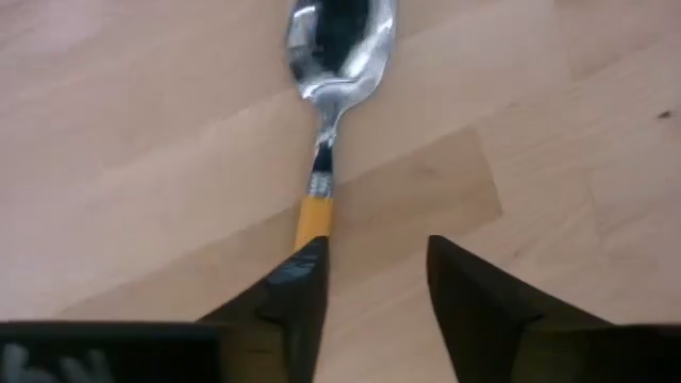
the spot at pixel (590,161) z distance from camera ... 16.7 cm
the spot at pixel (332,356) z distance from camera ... 17.2 cm
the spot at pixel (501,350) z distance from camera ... 6.4 cm
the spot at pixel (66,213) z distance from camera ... 14.4 cm
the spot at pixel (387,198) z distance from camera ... 15.9 cm
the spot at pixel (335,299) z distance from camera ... 16.6 cm
